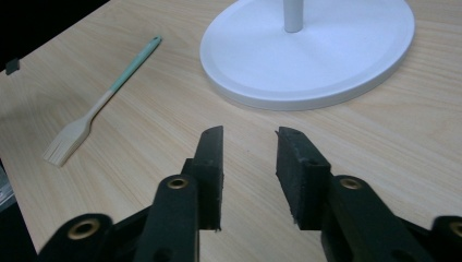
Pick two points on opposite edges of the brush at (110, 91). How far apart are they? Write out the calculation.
Actual span ≈ 20.0 cm
Edge pixels: (49, 162), (159, 36)
Apparent span = √((159 - 49)² + (162 - 36)²) = 167 px
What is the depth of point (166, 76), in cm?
27.2
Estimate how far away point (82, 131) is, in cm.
24.4
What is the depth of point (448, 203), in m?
0.134
